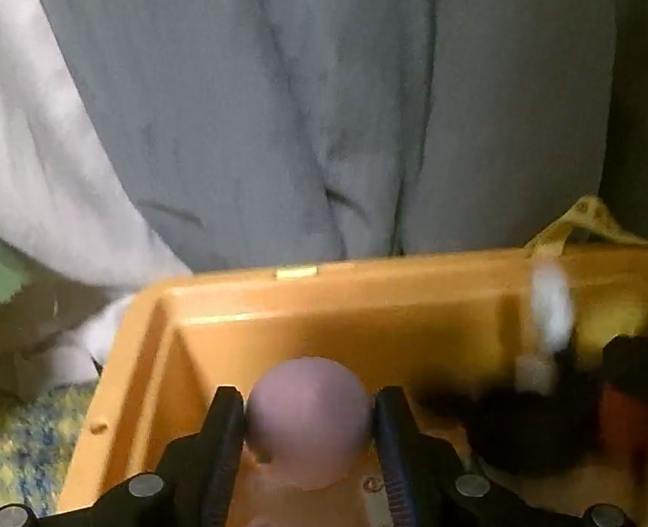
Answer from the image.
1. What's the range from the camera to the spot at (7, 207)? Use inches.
9.8 inches
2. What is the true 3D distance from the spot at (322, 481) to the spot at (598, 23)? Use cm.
23.3 centimetres
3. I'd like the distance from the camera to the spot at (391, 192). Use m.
0.258 metres
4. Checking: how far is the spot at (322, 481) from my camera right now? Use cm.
10.6 centimetres
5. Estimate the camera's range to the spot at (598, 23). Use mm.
179 millimetres
